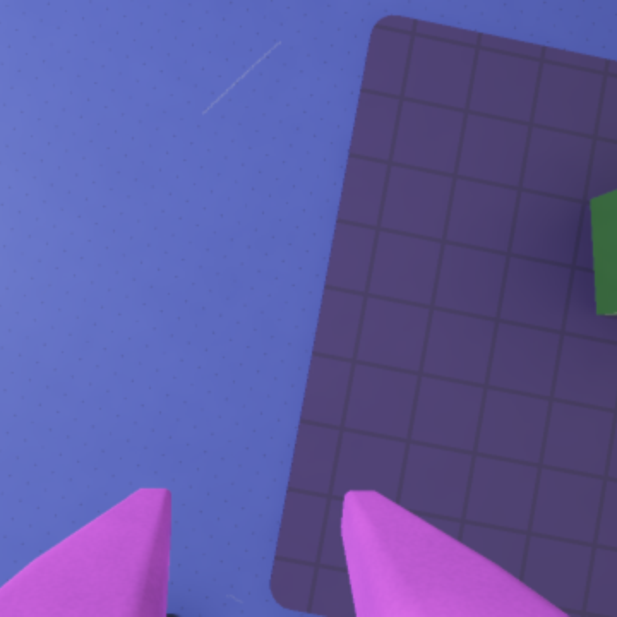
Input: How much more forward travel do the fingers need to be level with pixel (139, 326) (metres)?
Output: 0.226
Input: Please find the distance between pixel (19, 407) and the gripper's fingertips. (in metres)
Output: 0.252
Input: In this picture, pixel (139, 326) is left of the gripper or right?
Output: left
